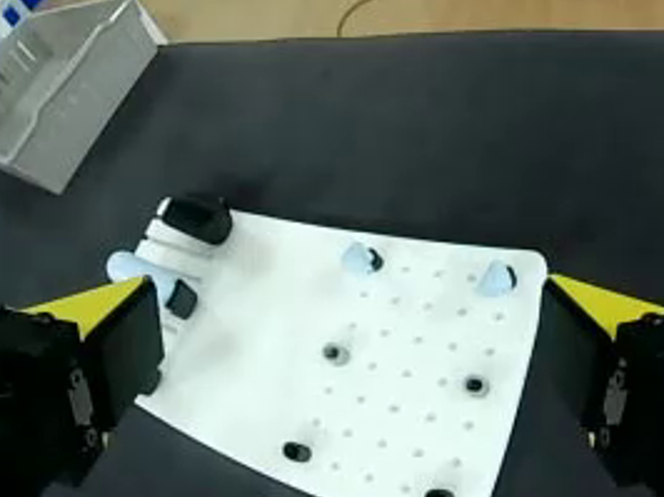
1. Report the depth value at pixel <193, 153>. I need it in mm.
452 mm
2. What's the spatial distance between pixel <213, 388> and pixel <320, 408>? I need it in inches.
2.9 in
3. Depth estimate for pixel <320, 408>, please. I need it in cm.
28.6 cm
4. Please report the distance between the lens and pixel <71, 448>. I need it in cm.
7.7 cm
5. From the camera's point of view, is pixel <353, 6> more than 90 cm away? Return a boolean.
True
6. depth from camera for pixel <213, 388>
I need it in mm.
320 mm
